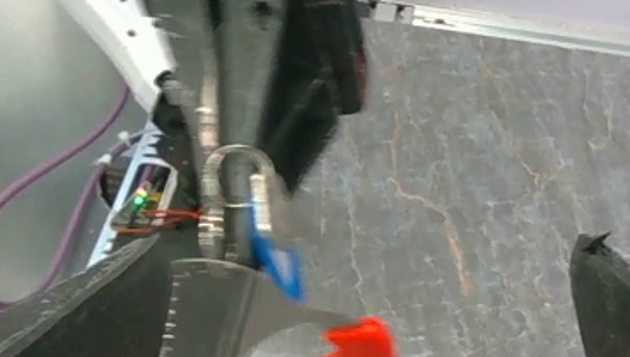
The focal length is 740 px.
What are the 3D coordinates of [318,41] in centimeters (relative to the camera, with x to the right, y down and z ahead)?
(0.2, -4.7, 25.6)

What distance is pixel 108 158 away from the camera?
64.7cm

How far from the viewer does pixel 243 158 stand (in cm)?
22.7

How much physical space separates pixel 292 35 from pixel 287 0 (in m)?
0.024

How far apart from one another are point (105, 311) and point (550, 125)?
61.1 centimetres

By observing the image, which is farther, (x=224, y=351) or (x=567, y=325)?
(x=567, y=325)

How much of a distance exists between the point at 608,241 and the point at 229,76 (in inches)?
18.41

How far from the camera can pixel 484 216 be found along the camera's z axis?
617 millimetres

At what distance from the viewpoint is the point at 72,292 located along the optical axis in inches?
4.44

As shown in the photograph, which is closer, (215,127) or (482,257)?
(215,127)

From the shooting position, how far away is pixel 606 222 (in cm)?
61.2

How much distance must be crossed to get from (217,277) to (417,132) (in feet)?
1.522

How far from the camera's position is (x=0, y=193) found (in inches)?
24.85

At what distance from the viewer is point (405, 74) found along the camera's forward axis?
0.706 m

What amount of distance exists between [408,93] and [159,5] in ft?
1.585

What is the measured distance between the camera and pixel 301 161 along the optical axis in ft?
0.869

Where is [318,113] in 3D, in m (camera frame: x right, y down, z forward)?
(0.002, -0.024, 0.273)

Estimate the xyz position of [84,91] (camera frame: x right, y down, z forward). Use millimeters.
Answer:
(-209, -80, 693)

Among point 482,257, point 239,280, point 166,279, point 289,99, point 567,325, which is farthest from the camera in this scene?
point 482,257

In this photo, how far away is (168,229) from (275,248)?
0.394m

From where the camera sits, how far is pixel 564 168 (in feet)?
2.109

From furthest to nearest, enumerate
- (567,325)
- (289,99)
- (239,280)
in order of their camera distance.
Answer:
1. (567,325)
2. (289,99)
3. (239,280)

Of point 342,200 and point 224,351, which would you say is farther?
point 342,200
